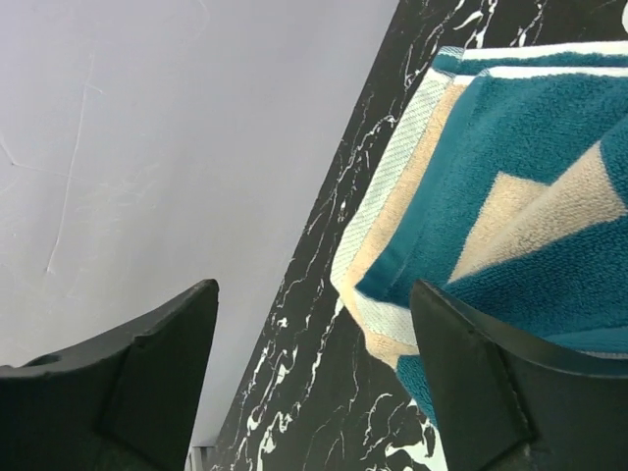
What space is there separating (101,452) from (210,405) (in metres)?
0.455

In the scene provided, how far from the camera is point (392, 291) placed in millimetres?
224

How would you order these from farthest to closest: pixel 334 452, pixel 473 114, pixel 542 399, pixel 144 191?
pixel 144 191 → pixel 334 452 → pixel 473 114 → pixel 542 399

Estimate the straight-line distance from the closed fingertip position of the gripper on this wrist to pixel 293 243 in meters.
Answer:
0.255

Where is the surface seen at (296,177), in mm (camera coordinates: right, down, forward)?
(-22, -65, 401)

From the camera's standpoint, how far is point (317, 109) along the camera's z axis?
382 mm

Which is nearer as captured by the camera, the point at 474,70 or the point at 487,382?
the point at 487,382

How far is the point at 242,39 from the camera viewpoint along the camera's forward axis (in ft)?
1.119

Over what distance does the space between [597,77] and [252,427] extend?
15.15 inches

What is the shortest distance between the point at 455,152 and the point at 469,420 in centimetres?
14.7

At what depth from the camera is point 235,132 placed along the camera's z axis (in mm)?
368

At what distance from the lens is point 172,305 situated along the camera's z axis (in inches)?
4.52

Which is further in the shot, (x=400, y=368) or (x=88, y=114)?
(x=88, y=114)

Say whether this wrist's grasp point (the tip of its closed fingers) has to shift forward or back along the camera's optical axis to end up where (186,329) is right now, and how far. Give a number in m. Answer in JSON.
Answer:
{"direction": "back", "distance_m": 0.033}

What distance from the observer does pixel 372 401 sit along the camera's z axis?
0.243 meters

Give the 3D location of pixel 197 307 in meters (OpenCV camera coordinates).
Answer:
(-0.040, 0.022, 0.127)

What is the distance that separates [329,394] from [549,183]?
0.208m

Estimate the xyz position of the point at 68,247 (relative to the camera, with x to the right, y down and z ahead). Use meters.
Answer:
(-0.238, 0.008, 0.363)

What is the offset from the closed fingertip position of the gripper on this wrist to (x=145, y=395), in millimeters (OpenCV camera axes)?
(-38, 17, -61)

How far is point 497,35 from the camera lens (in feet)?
0.747

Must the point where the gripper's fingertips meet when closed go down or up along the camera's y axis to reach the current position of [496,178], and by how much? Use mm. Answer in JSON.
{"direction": "up", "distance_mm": 48}

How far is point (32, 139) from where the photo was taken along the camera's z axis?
1.051 feet

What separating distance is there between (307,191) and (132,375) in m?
0.336

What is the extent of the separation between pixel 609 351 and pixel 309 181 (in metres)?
0.313

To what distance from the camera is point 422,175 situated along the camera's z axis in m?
0.224

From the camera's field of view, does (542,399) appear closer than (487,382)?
Yes

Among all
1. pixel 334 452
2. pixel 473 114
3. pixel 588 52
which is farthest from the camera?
pixel 334 452
